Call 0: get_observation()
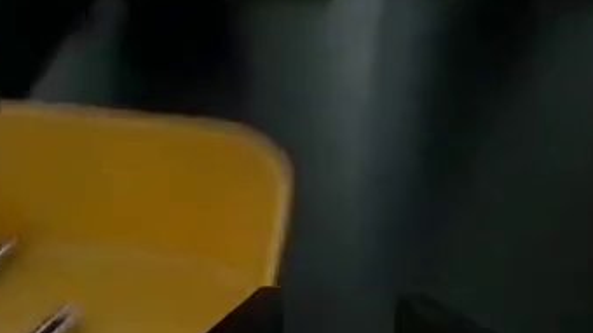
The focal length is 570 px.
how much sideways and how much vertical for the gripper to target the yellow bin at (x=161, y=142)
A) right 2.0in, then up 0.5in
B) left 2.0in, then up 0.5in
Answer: B
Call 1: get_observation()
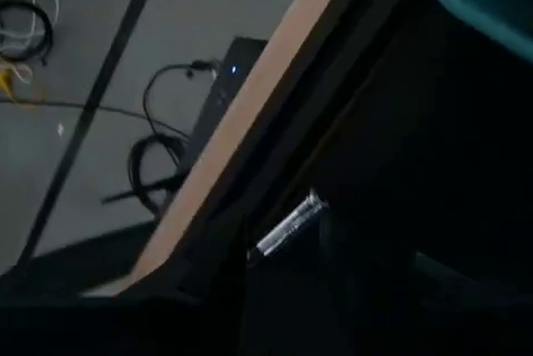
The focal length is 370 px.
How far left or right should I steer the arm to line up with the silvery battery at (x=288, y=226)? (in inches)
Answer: right 0.2in
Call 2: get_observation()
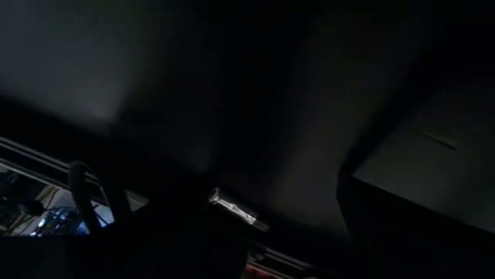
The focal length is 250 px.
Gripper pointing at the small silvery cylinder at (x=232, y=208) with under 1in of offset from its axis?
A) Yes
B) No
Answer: B
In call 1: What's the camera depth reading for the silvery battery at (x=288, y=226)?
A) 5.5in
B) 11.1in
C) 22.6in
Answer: A
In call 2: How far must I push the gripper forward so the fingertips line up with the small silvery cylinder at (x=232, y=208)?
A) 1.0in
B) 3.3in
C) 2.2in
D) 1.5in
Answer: D
